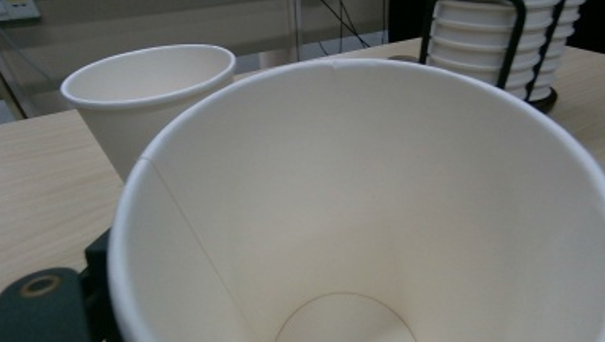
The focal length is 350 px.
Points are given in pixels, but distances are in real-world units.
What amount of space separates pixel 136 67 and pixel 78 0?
143.4 centimetres

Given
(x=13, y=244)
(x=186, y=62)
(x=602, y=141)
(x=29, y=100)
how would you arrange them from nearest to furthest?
1. (x=186, y=62)
2. (x=13, y=244)
3. (x=602, y=141)
4. (x=29, y=100)

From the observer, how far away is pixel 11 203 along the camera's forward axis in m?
0.277

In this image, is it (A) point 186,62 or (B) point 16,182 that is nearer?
(A) point 186,62

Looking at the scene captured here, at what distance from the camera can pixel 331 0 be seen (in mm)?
1668

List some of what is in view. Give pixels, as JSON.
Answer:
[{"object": "held cup", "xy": [376, 208]}]

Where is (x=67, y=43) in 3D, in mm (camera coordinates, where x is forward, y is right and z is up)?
(1353, -911, 495)

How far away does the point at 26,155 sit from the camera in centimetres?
33.9

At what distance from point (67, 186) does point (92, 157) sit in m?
0.043

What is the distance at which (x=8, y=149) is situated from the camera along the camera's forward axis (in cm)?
35.1

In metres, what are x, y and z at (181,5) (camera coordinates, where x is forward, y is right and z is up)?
(1.453, -0.509, 0.697)

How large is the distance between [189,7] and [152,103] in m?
1.532

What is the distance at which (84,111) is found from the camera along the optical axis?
157 mm

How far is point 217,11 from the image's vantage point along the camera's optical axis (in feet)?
4.991

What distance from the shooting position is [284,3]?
161.5 centimetres

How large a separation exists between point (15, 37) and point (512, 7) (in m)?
1.640

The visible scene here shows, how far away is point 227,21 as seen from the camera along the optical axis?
61.31 inches

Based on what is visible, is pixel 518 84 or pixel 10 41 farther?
pixel 10 41
